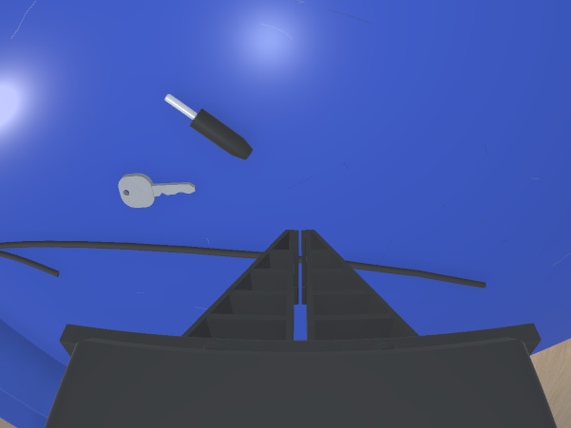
Does the TCP fall short of the key after 1.7 inches along its heading? Return a boolean. -> True
So if I just push forward from here, do I pass within 0.73 inches of the plug? Return a boolean. -> False
What lateral offset do the fingertips have to make up to be aligned with the key? -> Close to 3.4 inches left.
left shift needed to align gripper with the bin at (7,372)? Return a boolean. -> True
tool tip to pixel (496,118), distance please -> Estimated at 5.5 inches.
